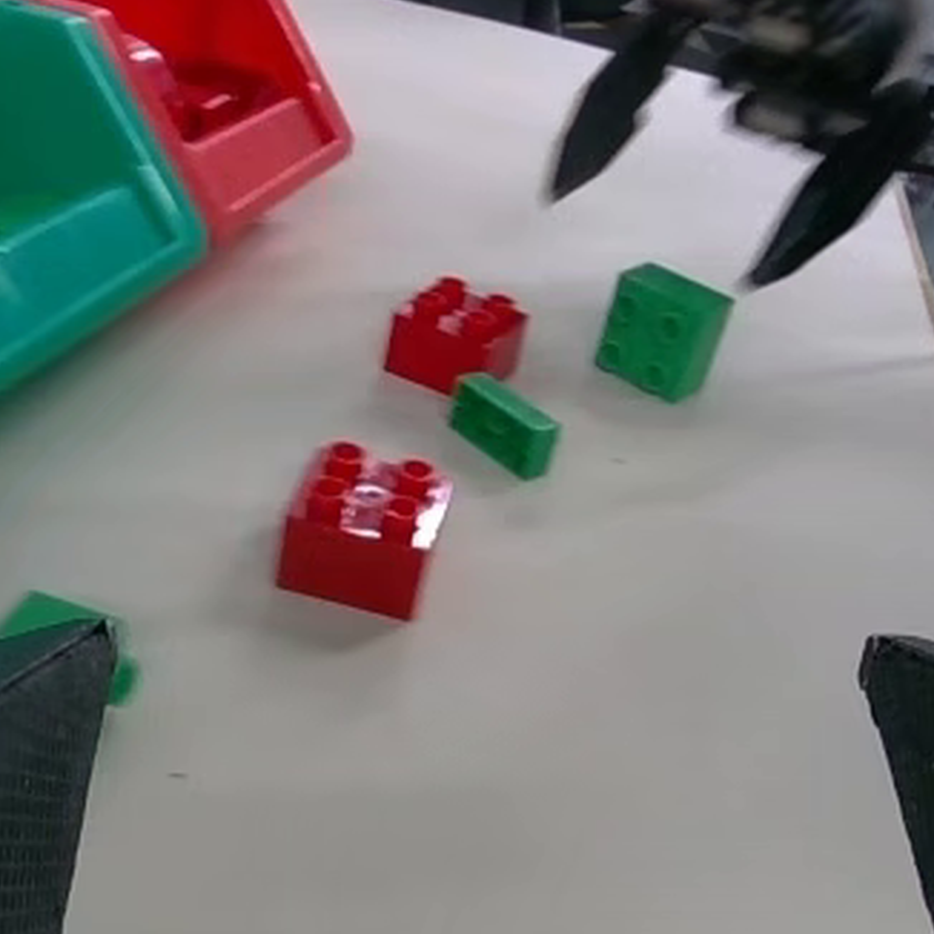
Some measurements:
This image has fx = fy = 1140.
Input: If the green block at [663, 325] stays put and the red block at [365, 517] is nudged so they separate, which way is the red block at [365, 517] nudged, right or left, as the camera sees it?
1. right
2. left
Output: 2. left
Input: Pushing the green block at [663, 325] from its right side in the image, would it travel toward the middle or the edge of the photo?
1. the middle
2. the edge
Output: 1. the middle
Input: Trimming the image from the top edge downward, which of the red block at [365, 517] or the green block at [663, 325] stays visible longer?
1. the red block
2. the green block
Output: 1. the red block
